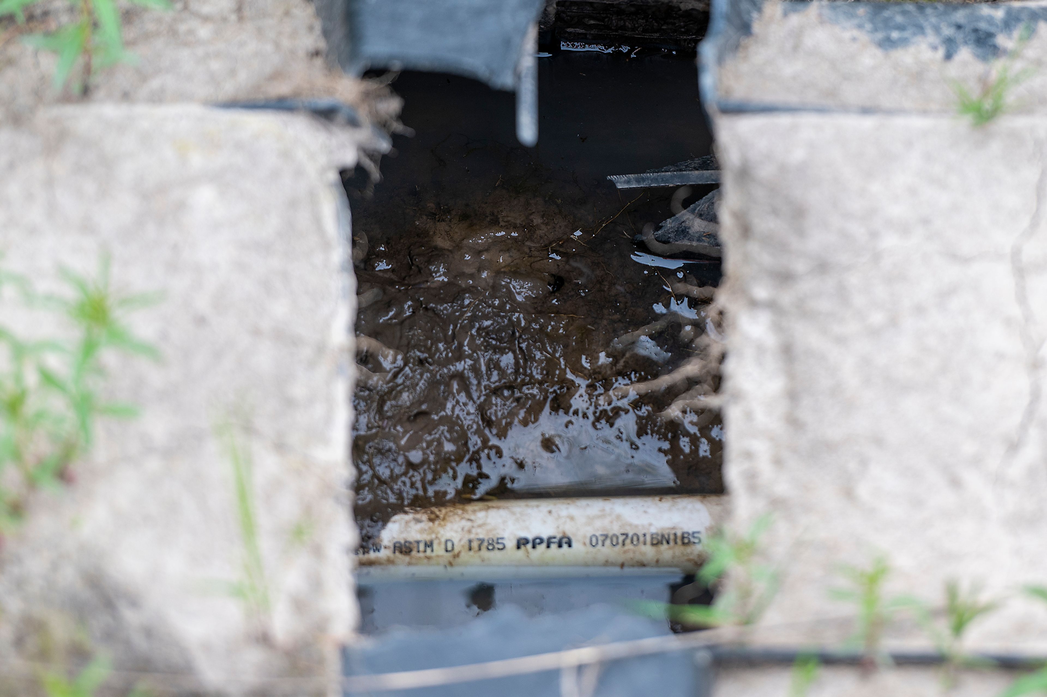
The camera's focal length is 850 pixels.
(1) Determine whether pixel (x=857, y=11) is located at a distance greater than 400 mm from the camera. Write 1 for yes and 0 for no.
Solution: 1
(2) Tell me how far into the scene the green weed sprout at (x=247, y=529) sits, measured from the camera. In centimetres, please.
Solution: 52.0
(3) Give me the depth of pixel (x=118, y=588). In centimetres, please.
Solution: 52.0
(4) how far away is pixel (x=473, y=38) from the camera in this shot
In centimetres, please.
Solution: 59.5
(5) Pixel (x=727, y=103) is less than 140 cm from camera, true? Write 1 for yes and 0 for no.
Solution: 1
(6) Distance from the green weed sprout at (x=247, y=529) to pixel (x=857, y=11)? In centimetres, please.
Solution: 58.2
